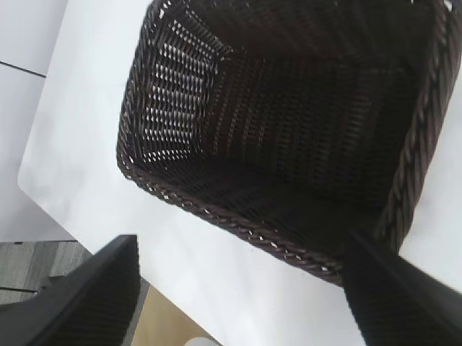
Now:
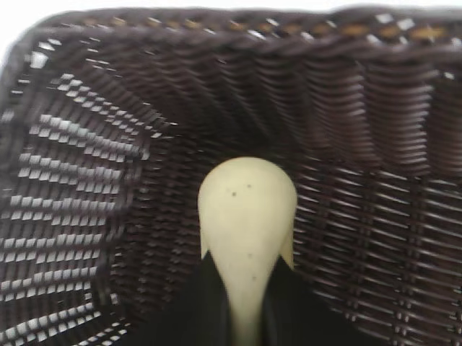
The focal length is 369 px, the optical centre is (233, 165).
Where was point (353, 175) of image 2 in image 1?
[328, 73]
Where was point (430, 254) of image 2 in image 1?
[363, 110]
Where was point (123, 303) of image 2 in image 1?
[204, 152]
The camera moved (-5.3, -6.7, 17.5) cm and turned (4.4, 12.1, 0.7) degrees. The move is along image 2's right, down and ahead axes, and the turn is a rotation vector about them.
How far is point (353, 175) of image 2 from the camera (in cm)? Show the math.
In image 1: (328, 73)
Lens distortion: small
With the camera's turn undone = (328, 73) rotated by (-4.4, -12.1, -0.7) degrees = (246, 104)
Shift in x = 246 - 353 = -107 px
Pixels from centre = 246 - 233 = 13 px
Depth = (focal length * move right - pixels from centre * move ahead) / shift = (369 * (-5.3) - 13 * 17.5) / (-107) = (-1955.7 - 227.5) / (-107) = -2183.2 / (-107) = 20.4 cm
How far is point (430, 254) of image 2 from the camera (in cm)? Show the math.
In image 1: (363, 110)
Lens distortion: small
With the camera's turn undone = (363, 110) rotated by (-4.4, -12.1, -0.7) degrees = (279, 140)
Shift in x = 279 - 430 = -151 px
Pixels from centre = 279 - 233 = 46 px
Depth = (focal length * move right - pixels from centre * move ahead) / shift = (369 * (-5.3) - 46 * 17.5) / (-151) = (-1955.7 - 805) / (-151) = -2760.7 / (-151) = 18.3 cm
